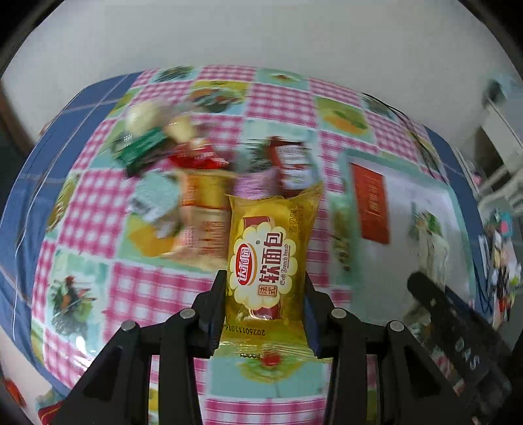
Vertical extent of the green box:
2.5 cm
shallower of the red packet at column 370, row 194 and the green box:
the green box
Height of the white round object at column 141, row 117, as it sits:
4.8 cm
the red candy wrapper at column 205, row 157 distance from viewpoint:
19.1 cm
